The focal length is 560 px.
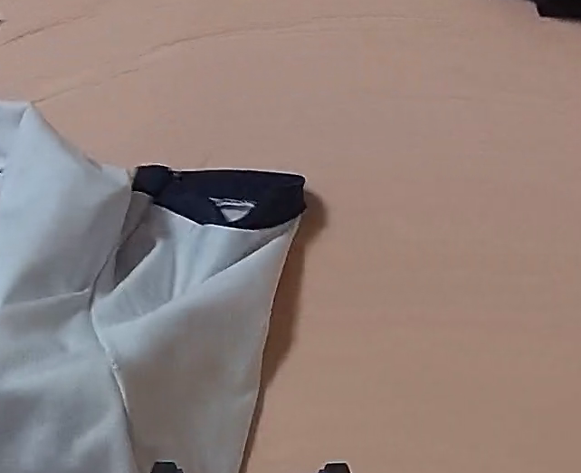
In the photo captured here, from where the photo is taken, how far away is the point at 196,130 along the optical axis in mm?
310

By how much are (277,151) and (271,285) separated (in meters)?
0.09

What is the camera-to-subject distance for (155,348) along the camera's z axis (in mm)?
191

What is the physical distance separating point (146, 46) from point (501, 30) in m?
0.24

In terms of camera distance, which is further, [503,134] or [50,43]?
[50,43]

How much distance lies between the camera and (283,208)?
0.23m

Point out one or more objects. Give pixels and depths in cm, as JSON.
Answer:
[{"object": "pink bed sheet", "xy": [519, 292], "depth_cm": 21.1}]

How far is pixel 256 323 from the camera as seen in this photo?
0.698ft

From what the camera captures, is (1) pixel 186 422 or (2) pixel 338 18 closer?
(1) pixel 186 422

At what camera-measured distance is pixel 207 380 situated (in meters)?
0.20

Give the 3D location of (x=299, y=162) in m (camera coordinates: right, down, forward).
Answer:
(0.005, -0.037, 0.277)

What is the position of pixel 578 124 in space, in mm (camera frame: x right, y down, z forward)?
(146, -63, 255)

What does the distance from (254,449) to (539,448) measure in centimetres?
10.7

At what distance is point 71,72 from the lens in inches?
15.36

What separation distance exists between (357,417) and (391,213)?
94 mm

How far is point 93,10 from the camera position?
0.45 m

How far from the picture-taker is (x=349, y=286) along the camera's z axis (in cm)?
23.0

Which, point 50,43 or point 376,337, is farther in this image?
point 50,43
